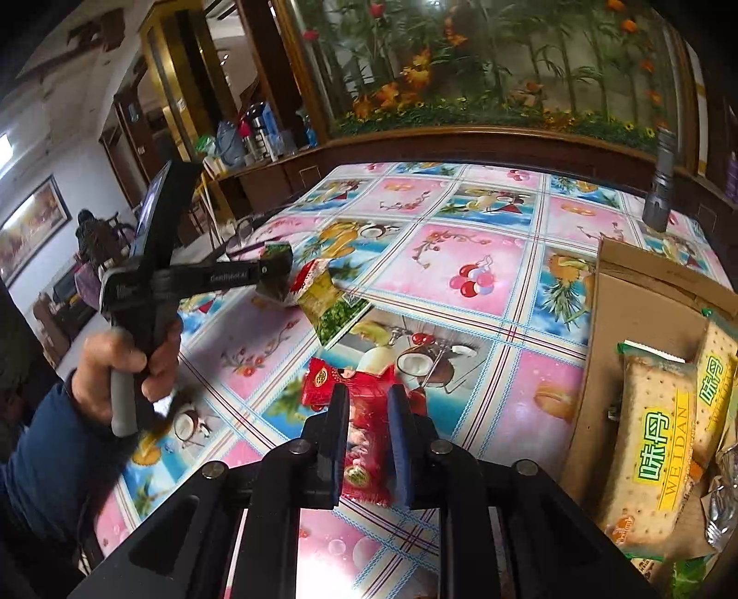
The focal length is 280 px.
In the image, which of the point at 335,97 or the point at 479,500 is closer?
the point at 479,500

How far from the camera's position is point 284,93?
1.154 m

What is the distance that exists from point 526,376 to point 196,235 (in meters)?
3.935

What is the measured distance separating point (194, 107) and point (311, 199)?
6.146ft

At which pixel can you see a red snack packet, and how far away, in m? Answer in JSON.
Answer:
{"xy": [365, 433], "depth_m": 0.134}

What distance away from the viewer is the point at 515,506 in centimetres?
5.2

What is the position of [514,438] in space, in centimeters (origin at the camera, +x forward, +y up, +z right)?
(13.7, -7.0, 8.7)

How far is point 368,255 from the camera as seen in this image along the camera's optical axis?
312 millimetres

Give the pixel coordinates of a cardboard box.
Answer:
(646, 295)

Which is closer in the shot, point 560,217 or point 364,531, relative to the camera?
point 364,531

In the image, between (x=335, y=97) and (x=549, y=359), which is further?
(x=335, y=97)

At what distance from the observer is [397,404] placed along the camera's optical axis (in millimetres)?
100

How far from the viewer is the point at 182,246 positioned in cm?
309.4

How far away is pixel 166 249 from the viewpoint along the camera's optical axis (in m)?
0.155

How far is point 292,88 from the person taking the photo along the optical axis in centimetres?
115.1

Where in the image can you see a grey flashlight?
(660, 189)

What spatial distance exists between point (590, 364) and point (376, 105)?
1.371 m

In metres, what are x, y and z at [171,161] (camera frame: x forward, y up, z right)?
(0.140, 0.108, -0.133)

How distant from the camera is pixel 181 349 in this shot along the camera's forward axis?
28.0 cm

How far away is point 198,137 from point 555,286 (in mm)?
2230
